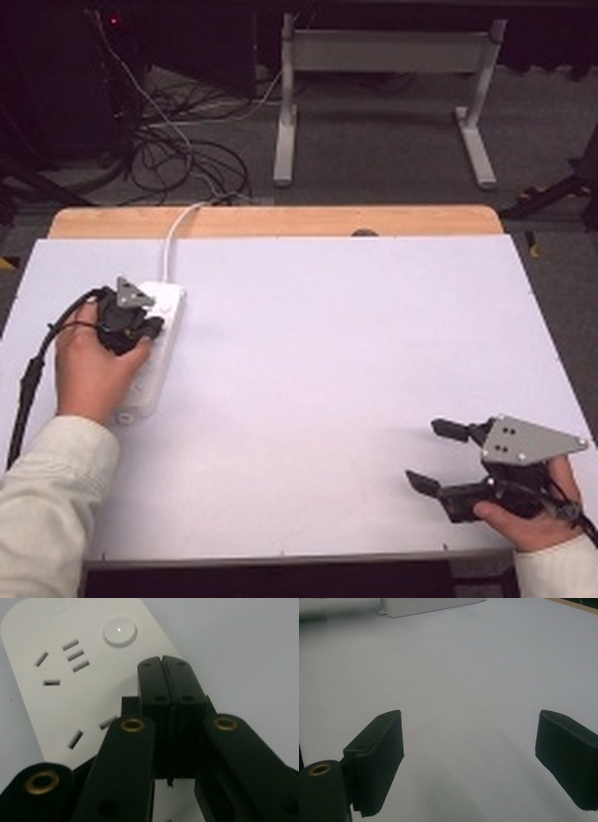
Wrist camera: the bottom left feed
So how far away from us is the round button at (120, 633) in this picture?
Looks like 4.8 inches.

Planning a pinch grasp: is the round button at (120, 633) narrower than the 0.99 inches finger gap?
Yes.

